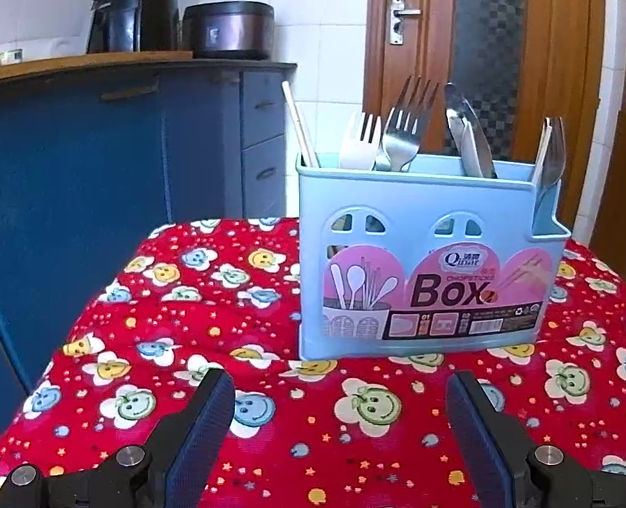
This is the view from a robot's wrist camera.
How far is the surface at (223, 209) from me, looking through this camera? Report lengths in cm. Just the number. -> 108.3
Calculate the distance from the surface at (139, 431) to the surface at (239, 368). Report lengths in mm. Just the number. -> 88
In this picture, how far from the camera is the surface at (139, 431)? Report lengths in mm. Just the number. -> 200
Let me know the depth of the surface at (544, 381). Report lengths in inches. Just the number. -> 9.2
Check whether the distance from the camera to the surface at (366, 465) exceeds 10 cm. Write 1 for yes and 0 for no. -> 1
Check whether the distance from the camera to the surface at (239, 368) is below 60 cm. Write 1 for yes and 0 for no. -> 1
